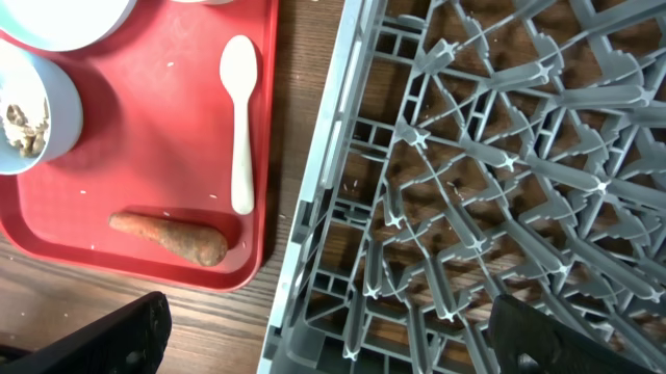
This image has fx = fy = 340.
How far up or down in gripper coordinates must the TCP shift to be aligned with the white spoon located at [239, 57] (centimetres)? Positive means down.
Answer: -5.2
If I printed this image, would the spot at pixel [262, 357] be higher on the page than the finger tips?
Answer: No.
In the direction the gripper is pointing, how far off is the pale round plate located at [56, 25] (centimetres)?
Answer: 27.2
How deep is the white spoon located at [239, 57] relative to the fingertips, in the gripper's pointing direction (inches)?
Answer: 9.4
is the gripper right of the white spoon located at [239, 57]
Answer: Yes.
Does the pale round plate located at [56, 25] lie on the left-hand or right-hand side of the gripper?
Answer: left
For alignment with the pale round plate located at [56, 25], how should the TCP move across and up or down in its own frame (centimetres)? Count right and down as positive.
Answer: -25.6, -7.9
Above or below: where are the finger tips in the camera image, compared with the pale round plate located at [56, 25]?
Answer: Below.
